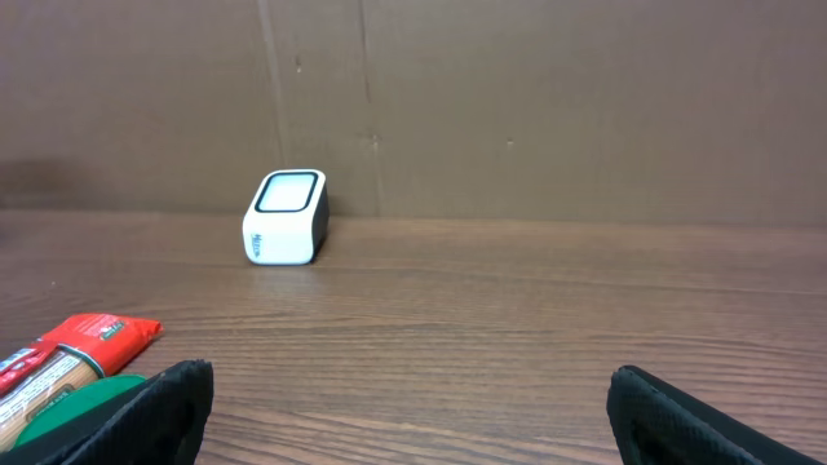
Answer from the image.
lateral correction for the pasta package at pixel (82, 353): 27.1 cm to the left
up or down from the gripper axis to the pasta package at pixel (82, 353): down
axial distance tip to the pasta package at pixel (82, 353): 19.5 cm
